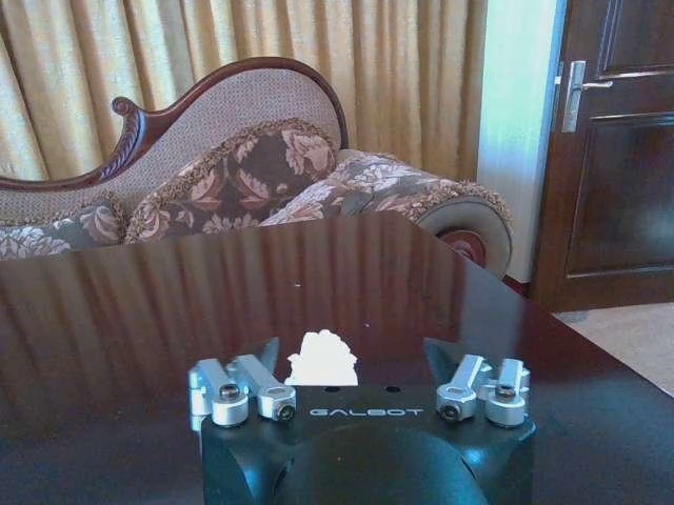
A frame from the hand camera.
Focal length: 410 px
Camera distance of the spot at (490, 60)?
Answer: 1.83 metres
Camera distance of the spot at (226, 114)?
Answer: 1.48 metres
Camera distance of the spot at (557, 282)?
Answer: 1.73 metres
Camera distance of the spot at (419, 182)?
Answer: 1.03 metres
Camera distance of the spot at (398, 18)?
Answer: 2.12 metres
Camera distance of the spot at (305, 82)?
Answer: 1.55 metres
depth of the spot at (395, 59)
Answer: 2.19 metres
